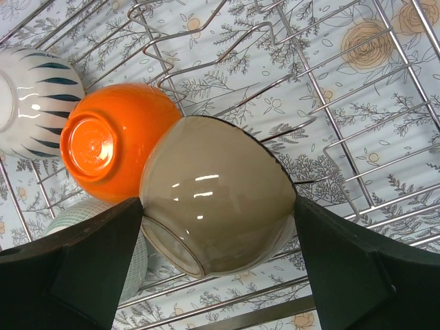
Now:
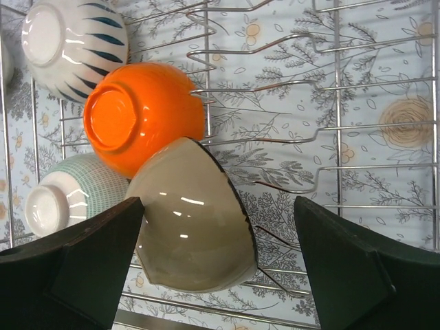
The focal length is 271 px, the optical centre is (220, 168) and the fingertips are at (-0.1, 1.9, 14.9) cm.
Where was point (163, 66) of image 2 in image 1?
[124, 83]
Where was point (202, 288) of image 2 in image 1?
[245, 262]
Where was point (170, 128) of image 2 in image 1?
[153, 137]
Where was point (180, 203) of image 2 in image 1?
[199, 185]
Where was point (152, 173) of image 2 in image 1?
[158, 169]
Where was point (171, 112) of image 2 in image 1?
[148, 119]
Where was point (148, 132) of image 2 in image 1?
[133, 148]
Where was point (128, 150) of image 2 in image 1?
[119, 173]
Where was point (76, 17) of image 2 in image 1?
[22, 70]
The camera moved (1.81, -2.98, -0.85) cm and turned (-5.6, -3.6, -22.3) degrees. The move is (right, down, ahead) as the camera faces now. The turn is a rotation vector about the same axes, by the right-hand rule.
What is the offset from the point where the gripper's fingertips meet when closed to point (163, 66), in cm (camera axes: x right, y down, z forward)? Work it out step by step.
Same point in image 1: (124, 83)
Lens distortion: small
Corrected for the turn = (124, 83) rotated by (5.6, 3.6, 22.3) degrees = (184, 27)
Shift in y = 27 - 66 = -39 px
Pixels from centre = 27 - 168 = -141 px
Depth = (focal length * move down - pixels from centre * move ahead) / shift = (271 * (-2.98) - (-141) * (-0.85)) / (-39) = (-807.58 - 119.85) / (-39) = -927.43 / (-39) = 23.8 cm
Right of the camera = (x - centre x) * depth / focal length = (163 - 220) * 23.8 / 271 = -5.0 cm
Down from the camera = (y - centre y) * depth / focal length = (66 - 168) * 23.8 / 271 = -9.0 cm
Offset = (right, down, depth) - fingertips = (-5.0, -9.0, 23.8) - (-0.1, 1.9, 14.9) = (-4.9, -10.9, 8.9) cm
Between the fingers? no
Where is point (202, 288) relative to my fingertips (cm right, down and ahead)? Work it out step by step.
Same point in image 1: (245, 262)
Lens distortion: small
Corrected for the turn = (245, 262) rotated by (5.6, 3.6, 22.3) degrees = (229, 240)
Shift in y = 240 - 288 = -48 px
Pixels from centre = 240 - 168 = 72 px
Depth = (focal length * move down - pixels from centre * move ahead) / shift = (271 * (-2.98) - 72 * (-0.85)) / (-48) = (-807.58 - (-61.2)) / (-48) = -746.38 / (-48) = 15.5 cm
Right of the camera = (x - centre x) * depth / focal length = (202 - 220) * 15.5 / 271 = -1.0 cm
Down from the camera = (y - centre y) * depth / focal length = (288 - 168) * 15.5 / 271 = 6.9 cm
Offset = (right, down, depth) - fingertips = (-1.0, 6.9, 15.5) - (-0.1, 1.9, 14.9) = (-0.9, 5.0, 0.6) cm
Between the fingers? no
